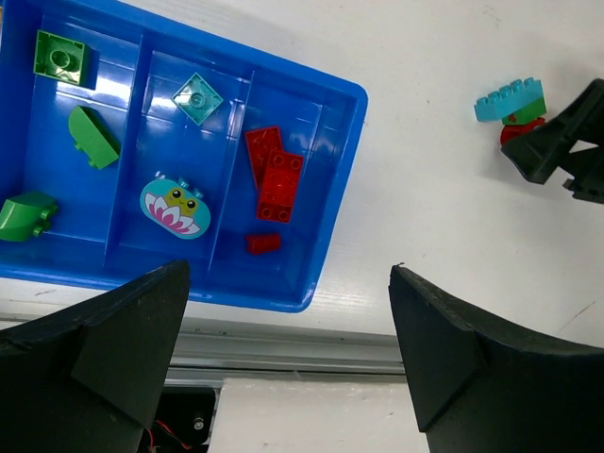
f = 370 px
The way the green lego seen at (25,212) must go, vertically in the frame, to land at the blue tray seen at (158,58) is up.
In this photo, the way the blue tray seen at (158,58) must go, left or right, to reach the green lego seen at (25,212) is left.
